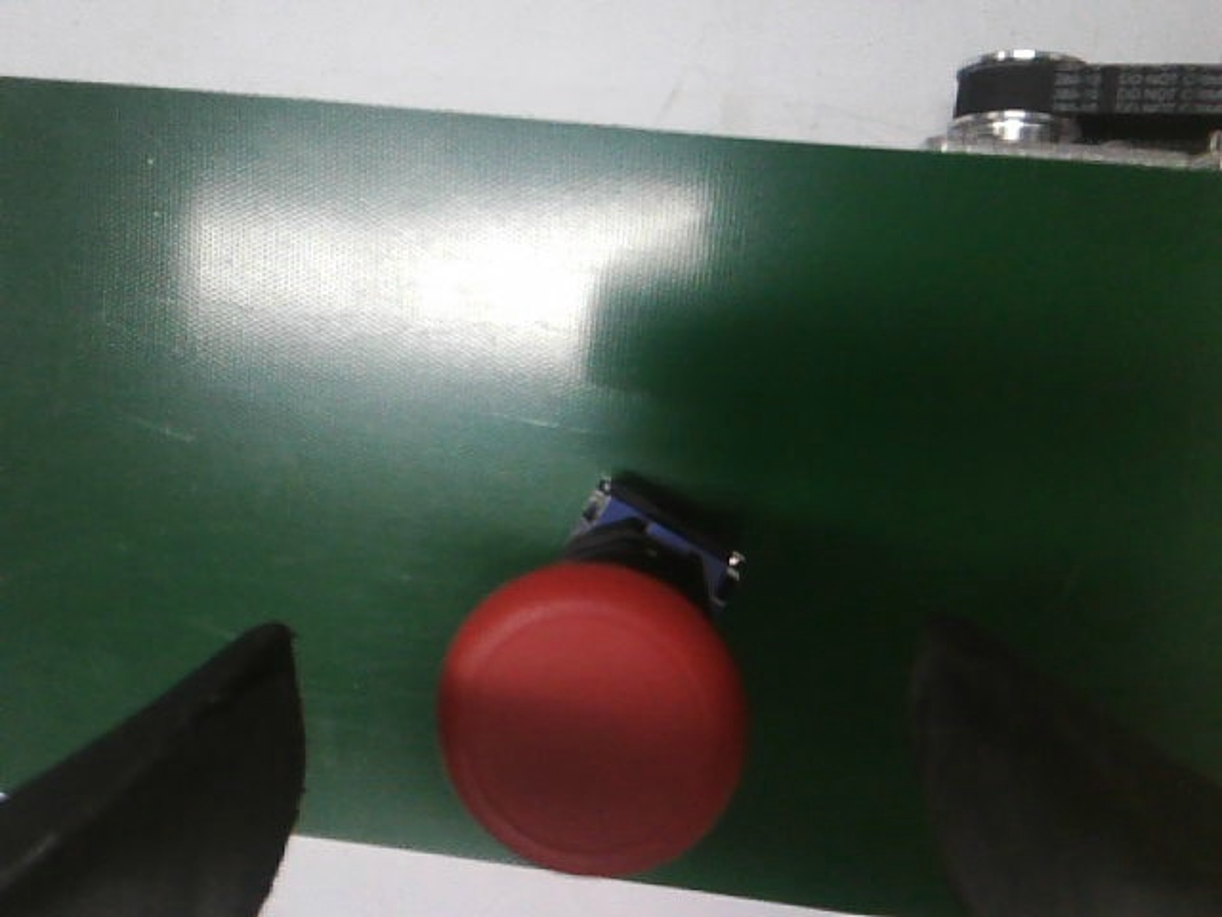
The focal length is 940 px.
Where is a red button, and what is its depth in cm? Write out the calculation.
Position in the image: (592, 711)
Opposite edges: (439, 711), (746, 725)
Size in pixels = sqrt((746 - 439)^2 + (725 - 711)^2) = 307 px
Actual size ≈ 3.7 cm
Depth = focal length * actual size / size in pixels = 940 * 3.7 / 307 = 11.3 cm
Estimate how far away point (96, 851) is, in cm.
7.2
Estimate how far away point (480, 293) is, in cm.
18.4
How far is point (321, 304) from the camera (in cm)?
18.7
